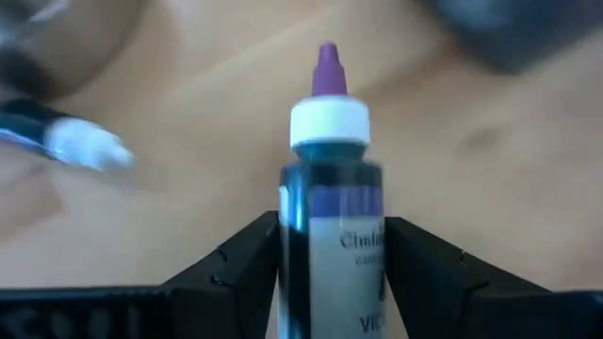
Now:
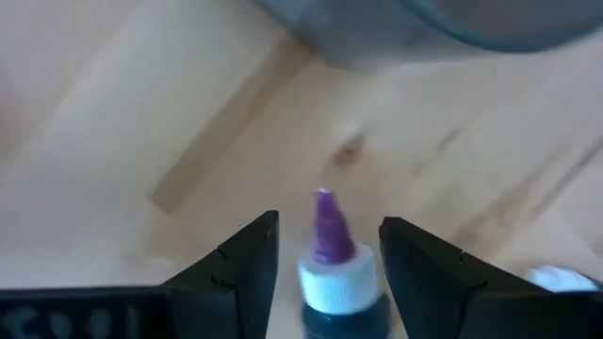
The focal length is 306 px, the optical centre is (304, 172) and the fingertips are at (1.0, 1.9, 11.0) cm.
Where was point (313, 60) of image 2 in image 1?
[464, 63]
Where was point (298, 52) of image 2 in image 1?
[451, 56]
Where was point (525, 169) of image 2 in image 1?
out of view
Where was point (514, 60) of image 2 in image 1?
out of view
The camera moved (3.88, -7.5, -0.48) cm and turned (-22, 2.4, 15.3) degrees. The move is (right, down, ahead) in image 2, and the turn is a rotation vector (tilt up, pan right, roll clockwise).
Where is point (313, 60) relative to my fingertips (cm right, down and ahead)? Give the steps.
Match in image 1: (464, 63)
Lens distortion: small
Without the rotation = (464, 63) rotated by (22, -2.4, -15.3) degrees = (430, -147)
Disparity in y = -147 - 60 = -207 px
Pixels from centre = -147 - 172 = -319 px
Depth = (focal length * move down - pixels from centre * move ahead) / disparity = (306 * (-7.5) - (-319) * (-0.48)) / (-207) = (-2295 - 153.12) / (-207) = -2448.12 / (-207) = 11.8 cm
Right of the camera = (x - centre x) * depth / focal length = (313 - 304) * 11.8 / 306 = 0.3 cm
Down from the camera = (y - centre y) * depth / focal length = (60 - 172) * 11.8 / 306 = -4.3 cm
Offset = (right, down, depth) - fingertips = (0.3, -4.3, 11.8) - (1.0, 1.9, 11.0) = (-0.7, -6.2, 0.8) cm
If I closed now, would that point be between the fingertips? no
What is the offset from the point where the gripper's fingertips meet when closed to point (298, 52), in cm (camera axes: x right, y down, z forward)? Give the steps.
Match in image 1: (451, 56)
Lens distortion: small
Without the rotation = (451, 56) rotated by (22, -2.4, -15.3) degrees = (413, -154)
Disparity in y = -154 - 52 = -206 px
Pixels from centre = -154 - 172 = -326 px
Depth = (focal length * move down - pixels from centre * move ahead) / disparity = (306 * (-7.5) - (-326) * (-0.48)) / (-206) = (-2295 - 156.48) / (-206) = -2451.48 / (-206) = 11.9 cm
Right of the camera = (x - centre x) * depth / focal length = (298 - 304) * 11.9 / 306 = -0.2 cm
Down from the camera = (y - centre y) * depth / focal length = (52 - 172) * 11.9 / 306 = -4.7 cm
Offset = (right, down, depth) - fingertips = (-0.2, -4.7, 11.9) - (1.0, 1.9, 11.0) = (-1.2, -6.6, 0.9) cm
If I closed now, would that point be between the fingertips? no
